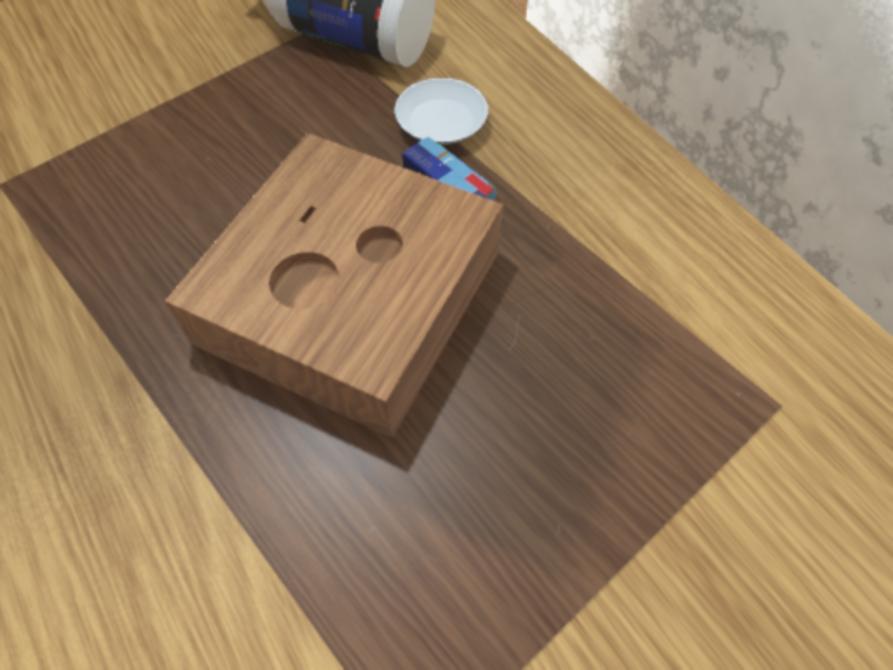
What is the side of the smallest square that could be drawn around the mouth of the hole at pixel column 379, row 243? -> 28 millimetres
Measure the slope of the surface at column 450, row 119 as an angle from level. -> 0°
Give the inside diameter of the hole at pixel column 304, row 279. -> 40 millimetres
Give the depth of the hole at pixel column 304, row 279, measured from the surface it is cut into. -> 8 millimetres
